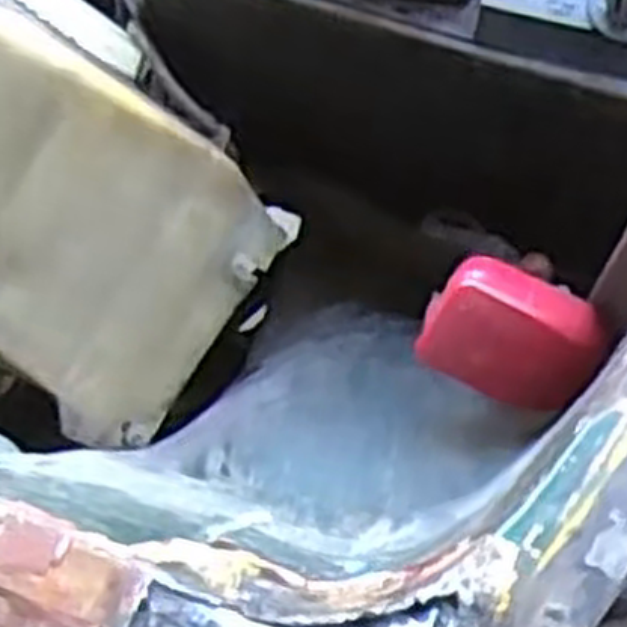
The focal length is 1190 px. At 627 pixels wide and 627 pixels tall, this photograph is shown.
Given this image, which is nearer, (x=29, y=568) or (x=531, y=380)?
(x=29, y=568)

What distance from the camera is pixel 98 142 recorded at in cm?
47.4

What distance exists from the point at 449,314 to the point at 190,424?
149 mm

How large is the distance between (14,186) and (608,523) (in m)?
0.28

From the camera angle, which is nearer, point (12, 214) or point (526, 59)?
point (526, 59)

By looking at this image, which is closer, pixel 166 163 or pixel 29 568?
pixel 29 568

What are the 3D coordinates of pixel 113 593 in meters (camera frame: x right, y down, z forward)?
(-0.057, 0.079, 0.335)

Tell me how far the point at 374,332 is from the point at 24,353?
15.2 centimetres

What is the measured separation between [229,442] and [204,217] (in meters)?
0.09

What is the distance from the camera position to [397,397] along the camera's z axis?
50.4 centimetres

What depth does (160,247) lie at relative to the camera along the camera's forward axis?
506 millimetres

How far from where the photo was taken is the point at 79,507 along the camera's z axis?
360mm

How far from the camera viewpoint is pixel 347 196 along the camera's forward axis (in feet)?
1.90

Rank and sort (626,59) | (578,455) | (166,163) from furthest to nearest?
1. (166,163)
2. (626,59)
3. (578,455)

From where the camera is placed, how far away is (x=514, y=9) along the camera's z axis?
42.7cm

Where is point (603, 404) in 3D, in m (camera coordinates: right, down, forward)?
(0.083, 0.026, 0.334)

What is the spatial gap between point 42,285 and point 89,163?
0.185 feet

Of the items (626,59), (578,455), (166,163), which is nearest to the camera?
(578,455)

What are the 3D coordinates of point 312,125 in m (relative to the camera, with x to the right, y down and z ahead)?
(0.000, -0.085, 0.559)

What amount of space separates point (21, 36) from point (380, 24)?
0.13 meters

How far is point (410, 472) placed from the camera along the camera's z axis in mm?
470

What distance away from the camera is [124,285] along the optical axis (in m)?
0.51

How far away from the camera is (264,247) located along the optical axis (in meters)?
0.52
